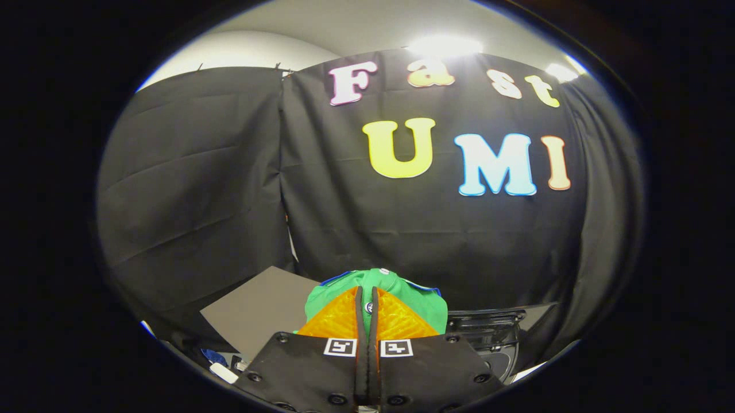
Prompt: How far off is the wall located at 402,241 from whoever took this picture?
(A) 852 mm
(B) 421 mm
(C) 598 mm
(D) 296 mm
Response: A

Prompt: Calculate the distance from pixel 491,323 to pixel 429,85.
(A) 1654 mm
(B) 1010 mm
(C) 2708 mm
(D) 617 mm
Response: B

Prompt: How far from the camera would you say pixel 349,197 is?
(A) 1679 mm
(B) 870 mm
Response: B

Prompt: Calculate the distance from pixel 429,257 to the wall located at 402,241.
(A) 78 mm
(B) 163 mm
Response: B

Prompt: Could you figure out which of pixel 429,257 and pixel 491,323 is farther away?
(A) pixel 491,323
(B) pixel 429,257
Response: B

Prompt: how far away is pixel 299,125 from pixel 404,178
(A) 303 mm
(B) 625 mm
Response: B

Prompt: ok so pixel 299,125 and pixel 429,85, which one is further away from the camera in this shot
(A) pixel 429,85
(B) pixel 299,125
Response: B

Prompt: Depth to pixel 404,178, please.
(A) 796 mm
(B) 457 mm
(C) 1386 mm
Response: A

